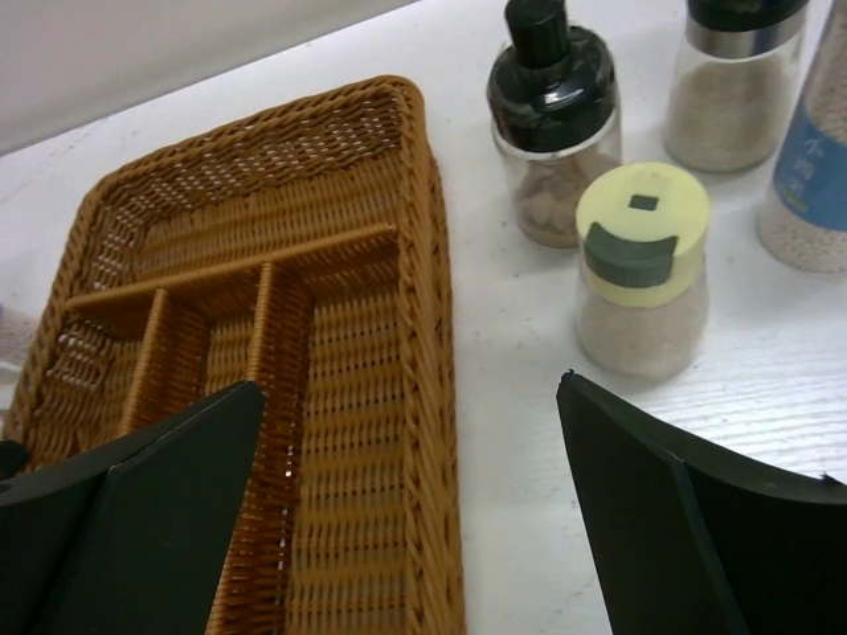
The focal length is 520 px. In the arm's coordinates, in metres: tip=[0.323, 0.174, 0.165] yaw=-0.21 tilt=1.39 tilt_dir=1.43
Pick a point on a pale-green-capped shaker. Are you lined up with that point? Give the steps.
Pale-green-capped shaker: at (642, 271)
Spot straight below the gripper: (520, 485)
Offset right in the image ≈ 0.072 m
Offset up in the image ≈ 0.050 m
Image right, in the arm's axes = (cos(yaw), sin(yaw)) = (cos(-0.21), sin(-0.21)) = (0.978, -0.208)
Image up, in the arm's axes = (-sin(yaw), cos(yaw)) = (0.208, 0.978)
Move = offset right × image right + offset up × image up = 0.072 × (0.978, -0.208) + 0.050 × (0.208, 0.978) = (0.081, 0.034) m
New position = tip + move = (0.323, 0.174) + (0.081, 0.034) = (0.404, 0.208) m
Length of the move = √(0.081² + 0.034²) = 0.088 m
Lined up (within 0.02 m)? 0.088 ≥ 0.02, so no
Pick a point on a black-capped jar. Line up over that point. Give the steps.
Black-capped jar: at (555, 126)
Spot straight below the gripper: (520, 485)
Offset right in the image ≈ 0.051 m
Offset up in the image ≈ 0.133 m
Image right, in the arm's axes = (cos(yaw), sin(yaw)) = (cos(-0.21), sin(-0.21)) = (0.978, -0.208)
Image up, in the arm's axes = (-sin(yaw), cos(yaw)) = (0.208, 0.978)
Move = offset right × image right + offset up × image up = 0.051 × (0.978, -0.208) + 0.133 × (0.208, 0.978) = (0.078, 0.119) m
New position = tip + move = (0.323, 0.174) + (0.078, 0.119) = (0.401, 0.293) m
Length of the move = √(0.078² + 0.119²) = 0.142 m
Already lined up (within 0.02 m)? 0.142 ≥ 0.02, so no
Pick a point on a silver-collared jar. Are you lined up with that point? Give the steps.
Silver-collared jar: at (735, 80)
Spot straight below the gripper: (520, 485)
Offset right in the image ≈ 0.136 m
Offset up in the image ≈ 0.167 m
Image right, in the arm's axes = (cos(yaw), sin(yaw)) = (cos(-0.21), sin(-0.21)) = (0.978, -0.208)
Image up, in the arm's axes = (-sin(yaw), cos(yaw)) = (0.208, 0.978)
Move = offset right × image right + offset up × image up = 0.136 × (0.978, -0.208) + 0.167 × (0.208, 0.978) = (0.168, 0.135) m
New position = tip + move = (0.323, 0.174) + (0.168, 0.135) = (0.491, 0.309) m
Length of the move = √(0.168² + 0.135²) = 0.216 m
Lined up (within 0.02 m)? 0.216 ≥ 0.02, so no
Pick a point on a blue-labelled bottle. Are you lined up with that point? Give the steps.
Blue-labelled bottle: at (807, 173)
Spot straight below the gripper: (520, 485)
Offset right in the image ≈ 0.151 m
Offset up in the image ≈ 0.110 m
Image right, in the arm's axes = (cos(yaw), sin(yaw)) = (cos(-0.21), sin(-0.21)) = (0.978, -0.208)
Image up, in the arm's axes = (-sin(yaw), cos(yaw)) = (0.208, 0.978)
Move = offset right × image right + offset up × image up = 0.151 × (0.978, -0.208) + 0.110 × (0.208, 0.978) = (0.171, 0.076) m
New position = tip + move = (0.323, 0.174) + (0.171, 0.076) = (0.494, 0.250) m
Length of the move = √(0.171² + 0.076²) = 0.187 m
Lined up (within 0.02 m)? 0.187 ≥ 0.02, so no
